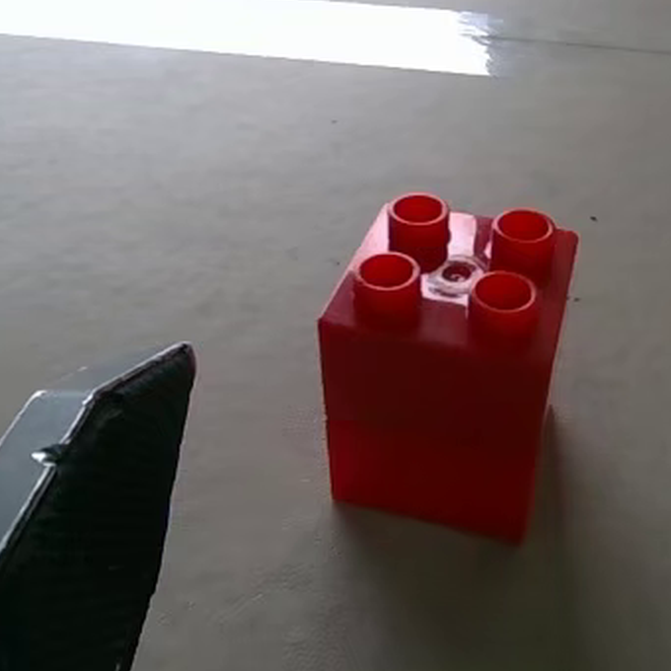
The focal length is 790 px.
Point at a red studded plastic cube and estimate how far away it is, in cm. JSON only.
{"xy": [448, 368], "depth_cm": 11.3}
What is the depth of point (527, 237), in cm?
12.4
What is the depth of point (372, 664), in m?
0.11
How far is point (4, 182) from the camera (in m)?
0.21
